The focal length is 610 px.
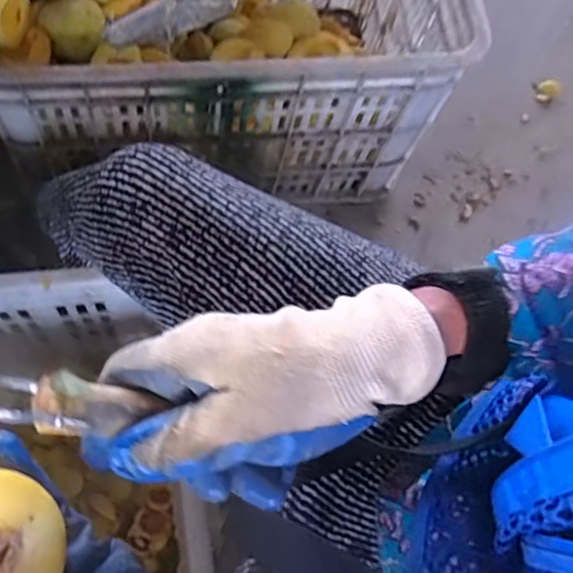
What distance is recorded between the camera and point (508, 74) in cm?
102.7

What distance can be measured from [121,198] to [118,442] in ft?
0.711

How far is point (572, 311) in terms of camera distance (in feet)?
0.952

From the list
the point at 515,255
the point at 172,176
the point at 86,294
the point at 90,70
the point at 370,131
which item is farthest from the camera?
the point at 370,131

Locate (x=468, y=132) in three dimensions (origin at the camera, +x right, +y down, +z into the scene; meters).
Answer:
(0.257, -0.222, 0.965)

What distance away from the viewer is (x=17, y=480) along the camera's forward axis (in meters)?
0.240

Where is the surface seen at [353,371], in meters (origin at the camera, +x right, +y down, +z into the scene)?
(0.025, 0.035, 0.248)

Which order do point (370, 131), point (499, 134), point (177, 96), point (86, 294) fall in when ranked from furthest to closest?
1. point (499, 134)
2. point (370, 131)
3. point (177, 96)
4. point (86, 294)

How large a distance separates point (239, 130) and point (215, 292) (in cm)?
34.4

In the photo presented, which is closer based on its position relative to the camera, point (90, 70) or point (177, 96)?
point (90, 70)

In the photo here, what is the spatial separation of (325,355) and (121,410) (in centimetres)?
8.6

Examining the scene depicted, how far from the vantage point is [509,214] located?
93.0cm

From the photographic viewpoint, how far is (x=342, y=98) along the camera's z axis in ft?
2.227

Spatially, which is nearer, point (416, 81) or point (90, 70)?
point (90, 70)

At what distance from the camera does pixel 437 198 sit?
910 millimetres

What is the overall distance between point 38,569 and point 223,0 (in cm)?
36.3

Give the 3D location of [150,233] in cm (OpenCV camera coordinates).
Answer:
(-9.5, -3.6, 41.1)

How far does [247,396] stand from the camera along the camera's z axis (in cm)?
23.6

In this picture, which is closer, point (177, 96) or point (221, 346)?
point (221, 346)

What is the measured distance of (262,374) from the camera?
9.38 inches

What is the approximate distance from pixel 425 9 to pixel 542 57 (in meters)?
0.389

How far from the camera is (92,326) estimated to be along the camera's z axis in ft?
1.915

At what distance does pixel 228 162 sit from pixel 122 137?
0.436 feet
